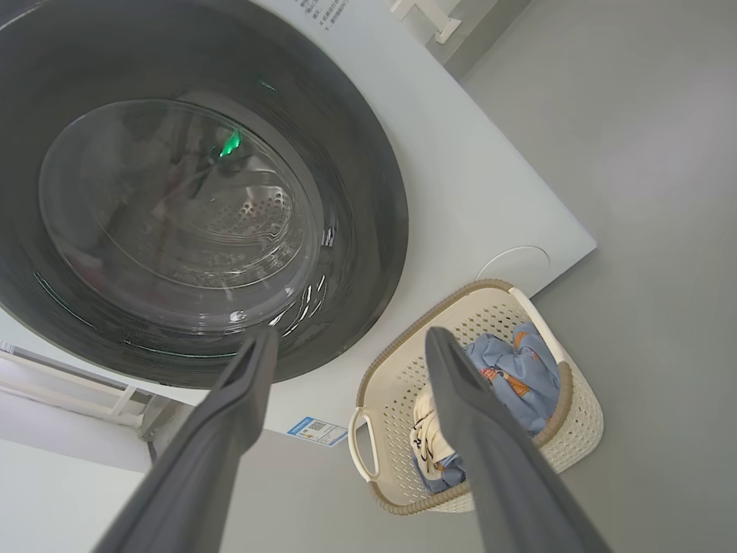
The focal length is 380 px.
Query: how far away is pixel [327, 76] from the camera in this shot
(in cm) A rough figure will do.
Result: Somewhere near 29cm.
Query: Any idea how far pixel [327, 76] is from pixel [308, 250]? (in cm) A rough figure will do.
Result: My estimate is 22cm.
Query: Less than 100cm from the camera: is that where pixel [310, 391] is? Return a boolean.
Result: True
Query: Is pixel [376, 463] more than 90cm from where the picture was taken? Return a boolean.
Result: False
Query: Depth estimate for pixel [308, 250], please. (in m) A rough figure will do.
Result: Roughly 0.46m from the viewpoint.
